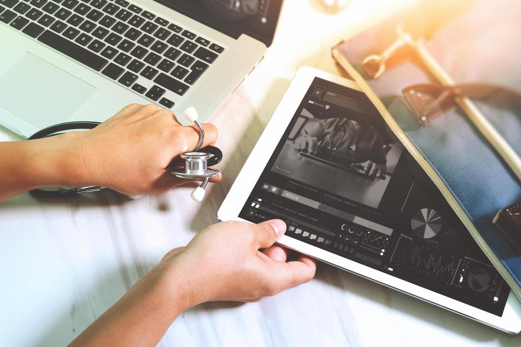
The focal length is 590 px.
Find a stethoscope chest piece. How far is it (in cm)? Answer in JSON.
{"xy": [195, 166], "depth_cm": 56.2}
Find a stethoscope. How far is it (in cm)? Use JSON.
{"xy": [185, 168], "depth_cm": 57.4}
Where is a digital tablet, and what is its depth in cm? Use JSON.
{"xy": [365, 202], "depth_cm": 59.8}
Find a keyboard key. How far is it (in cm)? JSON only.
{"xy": [73, 50], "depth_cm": 66.8}
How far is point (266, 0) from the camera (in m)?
0.652
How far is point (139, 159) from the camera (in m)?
0.581
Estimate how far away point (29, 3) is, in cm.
69.5
